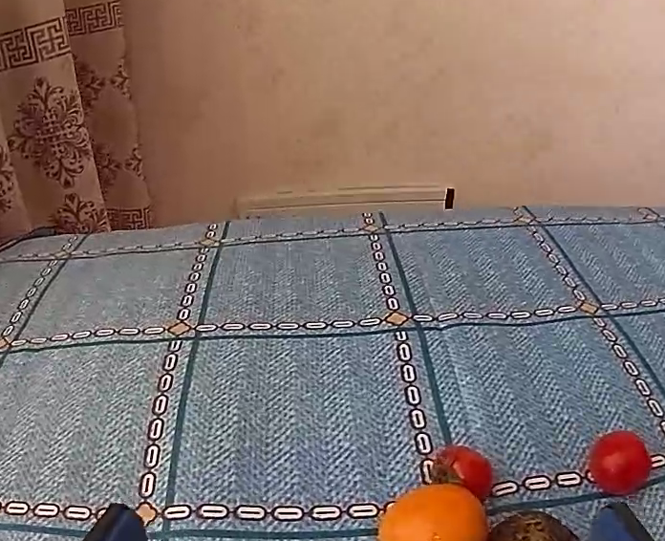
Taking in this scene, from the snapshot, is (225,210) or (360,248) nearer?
(360,248)

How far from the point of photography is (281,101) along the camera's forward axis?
1.061 metres

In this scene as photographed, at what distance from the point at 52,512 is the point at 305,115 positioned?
3.071ft

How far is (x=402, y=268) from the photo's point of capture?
0.400 m

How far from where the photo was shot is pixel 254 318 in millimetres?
350

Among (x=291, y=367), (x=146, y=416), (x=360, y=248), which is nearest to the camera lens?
(x=146, y=416)

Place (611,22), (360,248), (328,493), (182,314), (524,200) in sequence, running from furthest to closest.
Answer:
(524,200)
(611,22)
(360,248)
(182,314)
(328,493)

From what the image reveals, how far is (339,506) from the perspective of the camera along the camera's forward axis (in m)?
0.235

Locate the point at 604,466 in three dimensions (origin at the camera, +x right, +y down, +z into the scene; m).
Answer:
(0.119, 0.083, 0.227)

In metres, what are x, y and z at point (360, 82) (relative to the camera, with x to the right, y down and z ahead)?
(0.048, -0.347, 1.044)

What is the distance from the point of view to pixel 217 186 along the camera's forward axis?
3.744ft

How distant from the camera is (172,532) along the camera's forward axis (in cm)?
22.1

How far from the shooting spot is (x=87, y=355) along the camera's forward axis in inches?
12.61

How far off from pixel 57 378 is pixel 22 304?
0.108 meters

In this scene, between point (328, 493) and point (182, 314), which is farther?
point (182, 314)

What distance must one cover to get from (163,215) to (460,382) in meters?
0.976

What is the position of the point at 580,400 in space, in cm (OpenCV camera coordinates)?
(12.8, 6.5, 27.8)

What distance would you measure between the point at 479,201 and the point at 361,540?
100.9 cm

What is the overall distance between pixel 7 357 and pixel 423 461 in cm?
25.6

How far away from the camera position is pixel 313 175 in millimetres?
1133

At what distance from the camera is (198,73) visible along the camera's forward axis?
1027 millimetres

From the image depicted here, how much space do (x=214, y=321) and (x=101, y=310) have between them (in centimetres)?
8.1
